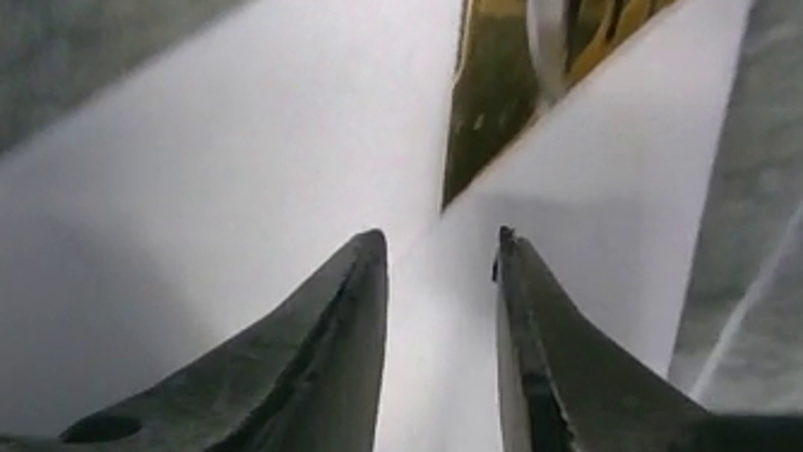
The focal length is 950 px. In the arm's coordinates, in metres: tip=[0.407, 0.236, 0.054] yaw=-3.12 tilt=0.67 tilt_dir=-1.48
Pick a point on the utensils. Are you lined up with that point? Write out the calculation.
Utensils: pixel (501, 27)
Where the gripper would land, going straight down: (456, 196)
Offset right in the image ≈ 0.009 m
Offset up in the image ≈ 0.033 m
Image right, in the arm's axes = (cos(yaw), sin(yaw)) = (cos(-3.12), sin(-3.12)) = (-1.000, -0.022)
Image up, in the arm's axes = (-sin(yaw), cos(yaw)) = (0.022, -1.000)
Move = offset right · image right + offset up · image up = 0.009 · (-1.000, -0.022) + 0.033 · (0.022, -1.000) = (-0.008, -0.033) m
Goal = tip + move = (0.407, 0.236) + (-0.008, -0.033) = (0.399, 0.203) m
Length of the move = √((-0.008)² + (-0.033)²) = 0.034 m
Lined up (within 0.02 m)? 0.034 ≥ 0.02, so no
